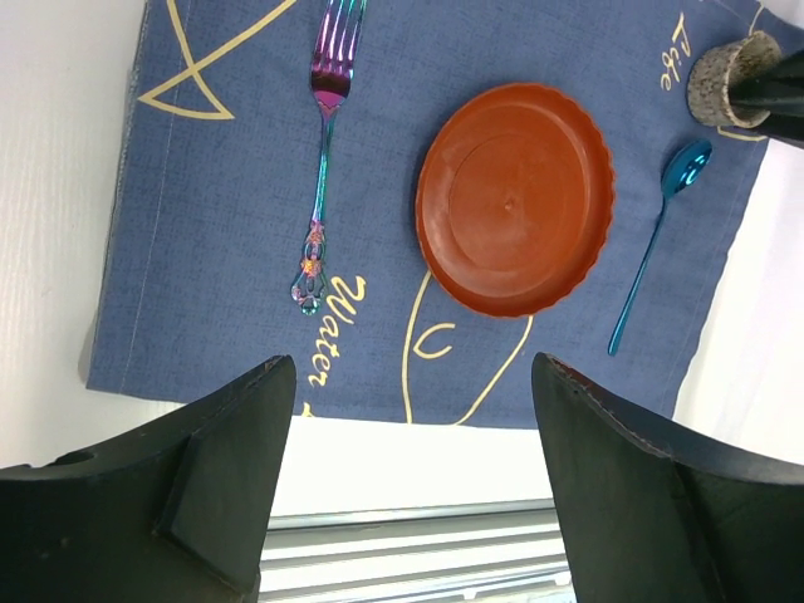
From this vantage point, how far off is the fork @ (336, 44)? (in m) Answer: 0.305 m
Please check if the fingers are aligned to the fork @ (336, 44) within 0.03 m. Answer: no
The distance from the gripper fingertips to the plate @ (515, 195) is what? (in m) Answer: 0.267 m
What's the sideways correction so the jaws line up with the spoon @ (691, 160)? (in m) Answer: right by 0.245 m
